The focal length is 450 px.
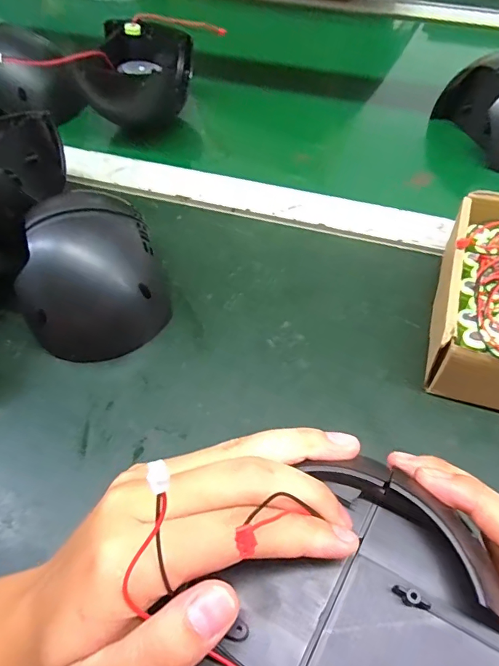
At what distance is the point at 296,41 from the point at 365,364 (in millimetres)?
713

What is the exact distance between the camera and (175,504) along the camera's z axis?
0.138 m

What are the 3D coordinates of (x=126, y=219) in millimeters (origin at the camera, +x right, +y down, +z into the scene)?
(-80, -73, 308)

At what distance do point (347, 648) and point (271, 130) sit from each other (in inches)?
35.45

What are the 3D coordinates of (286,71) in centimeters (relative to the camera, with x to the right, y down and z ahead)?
(6.7, -45.0, 82.8)

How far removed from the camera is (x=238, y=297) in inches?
13.31

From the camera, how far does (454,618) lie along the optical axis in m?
0.146

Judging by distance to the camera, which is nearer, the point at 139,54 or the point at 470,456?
the point at 470,456

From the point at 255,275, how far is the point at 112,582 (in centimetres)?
25.7

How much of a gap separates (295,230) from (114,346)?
17.5 cm

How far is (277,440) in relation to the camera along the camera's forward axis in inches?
6.55

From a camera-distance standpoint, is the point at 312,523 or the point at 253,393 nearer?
the point at 312,523

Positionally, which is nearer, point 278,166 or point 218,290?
point 218,290

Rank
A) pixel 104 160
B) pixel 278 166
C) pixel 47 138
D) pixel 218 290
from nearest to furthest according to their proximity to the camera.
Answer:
pixel 218 290
pixel 47 138
pixel 104 160
pixel 278 166

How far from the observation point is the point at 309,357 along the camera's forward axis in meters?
0.302

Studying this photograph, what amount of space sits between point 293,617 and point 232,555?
0.037m

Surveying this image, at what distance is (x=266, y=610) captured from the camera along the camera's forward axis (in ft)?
0.492

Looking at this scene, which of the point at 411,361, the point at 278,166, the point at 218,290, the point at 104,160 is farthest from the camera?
the point at 278,166

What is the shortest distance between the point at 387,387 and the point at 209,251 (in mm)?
179

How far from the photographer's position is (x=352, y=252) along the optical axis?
0.369 metres

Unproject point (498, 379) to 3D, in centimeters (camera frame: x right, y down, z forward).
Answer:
(14.0, 2.7, 24.5)

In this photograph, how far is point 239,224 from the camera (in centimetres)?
39.2

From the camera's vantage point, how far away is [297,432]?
16.8cm
